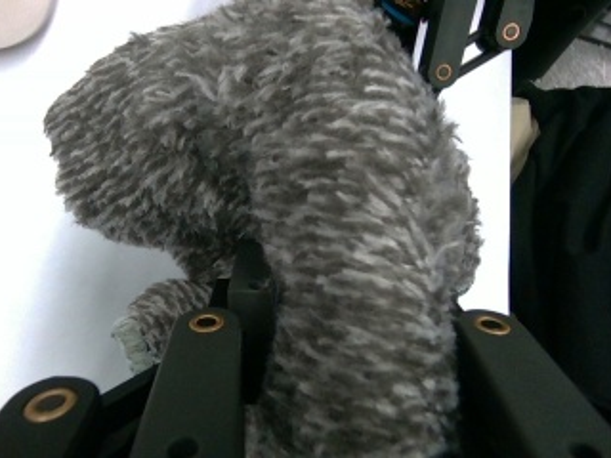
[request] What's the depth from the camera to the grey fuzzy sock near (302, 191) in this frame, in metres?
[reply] 0.072
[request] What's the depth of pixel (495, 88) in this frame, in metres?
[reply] 0.254
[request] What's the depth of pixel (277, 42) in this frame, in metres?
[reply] 0.077
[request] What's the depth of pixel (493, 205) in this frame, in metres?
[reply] 0.234
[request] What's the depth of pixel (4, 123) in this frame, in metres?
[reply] 0.192
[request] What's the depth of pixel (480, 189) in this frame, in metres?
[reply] 0.235
